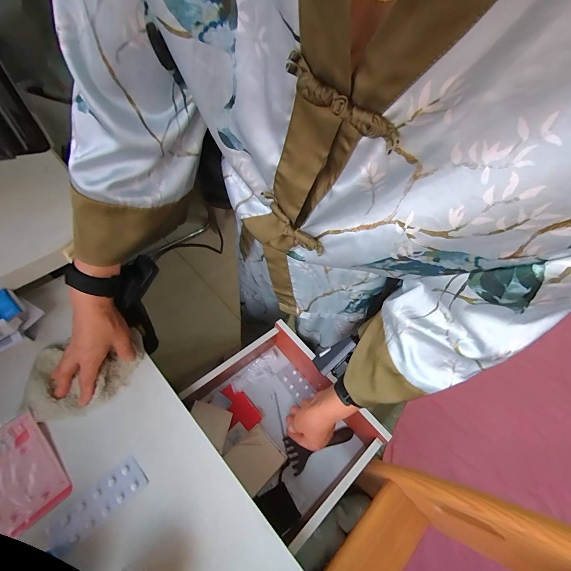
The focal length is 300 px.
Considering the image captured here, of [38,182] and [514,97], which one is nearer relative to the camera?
[514,97]

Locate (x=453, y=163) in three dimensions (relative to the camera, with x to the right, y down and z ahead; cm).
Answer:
(10.4, -7.5, 18.4)

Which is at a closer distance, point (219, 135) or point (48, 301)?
point (219, 135)

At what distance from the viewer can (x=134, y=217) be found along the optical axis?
325 millimetres

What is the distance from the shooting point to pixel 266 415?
1.790 ft

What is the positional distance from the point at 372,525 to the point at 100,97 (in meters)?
0.603

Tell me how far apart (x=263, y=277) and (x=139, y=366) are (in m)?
0.251

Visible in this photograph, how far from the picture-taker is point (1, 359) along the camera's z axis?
441mm

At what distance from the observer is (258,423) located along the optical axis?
531mm

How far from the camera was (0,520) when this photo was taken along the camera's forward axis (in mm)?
352

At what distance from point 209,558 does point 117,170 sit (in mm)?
450

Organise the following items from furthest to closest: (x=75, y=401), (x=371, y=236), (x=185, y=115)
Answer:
(x=75, y=401) → (x=185, y=115) → (x=371, y=236)

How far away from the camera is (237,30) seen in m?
0.200

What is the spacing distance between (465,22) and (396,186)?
9.5cm

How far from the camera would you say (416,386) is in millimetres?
328

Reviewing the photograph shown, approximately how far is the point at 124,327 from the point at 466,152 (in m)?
0.416

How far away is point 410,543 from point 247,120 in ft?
1.871

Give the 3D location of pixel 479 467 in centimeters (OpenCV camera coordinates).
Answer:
(44.8, 42.0, 68.5)

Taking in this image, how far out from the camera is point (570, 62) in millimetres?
128

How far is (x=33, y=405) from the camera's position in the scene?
1.361 ft

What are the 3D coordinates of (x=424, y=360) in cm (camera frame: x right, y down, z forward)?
(14.7, 7.9, 31.6)

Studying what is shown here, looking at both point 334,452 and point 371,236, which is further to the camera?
point 334,452

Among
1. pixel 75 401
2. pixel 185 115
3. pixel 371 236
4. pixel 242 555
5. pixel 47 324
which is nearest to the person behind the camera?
pixel 371 236
